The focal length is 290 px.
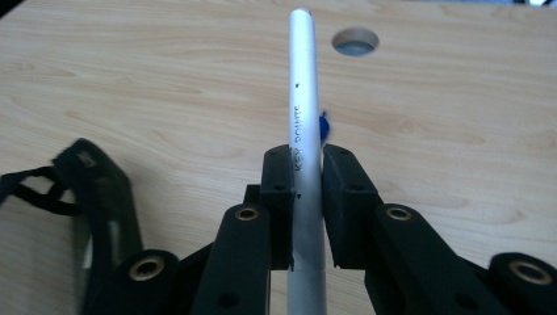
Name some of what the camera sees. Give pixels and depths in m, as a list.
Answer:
- white pen [304, 131]: 0.115 m

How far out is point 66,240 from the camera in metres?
0.228

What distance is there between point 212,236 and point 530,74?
0.309m

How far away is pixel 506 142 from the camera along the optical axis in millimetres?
222

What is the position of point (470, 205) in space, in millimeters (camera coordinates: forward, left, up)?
(201, -136, -34)

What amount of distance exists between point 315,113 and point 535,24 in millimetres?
313

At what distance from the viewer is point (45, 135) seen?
297mm

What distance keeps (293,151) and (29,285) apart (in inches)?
9.39

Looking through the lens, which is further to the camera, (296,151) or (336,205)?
(296,151)

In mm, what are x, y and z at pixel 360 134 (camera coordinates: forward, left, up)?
(245, -71, 19)

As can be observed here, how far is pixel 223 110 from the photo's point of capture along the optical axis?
0.281 m

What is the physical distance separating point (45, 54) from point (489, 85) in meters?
0.523

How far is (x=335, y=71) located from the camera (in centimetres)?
28.9

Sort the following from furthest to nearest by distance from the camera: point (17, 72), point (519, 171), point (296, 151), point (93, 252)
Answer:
point (17, 72) → point (519, 171) → point (93, 252) → point (296, 151)

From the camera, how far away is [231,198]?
229 mm

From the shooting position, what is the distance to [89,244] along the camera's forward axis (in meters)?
0.144

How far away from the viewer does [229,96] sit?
0.291 meters
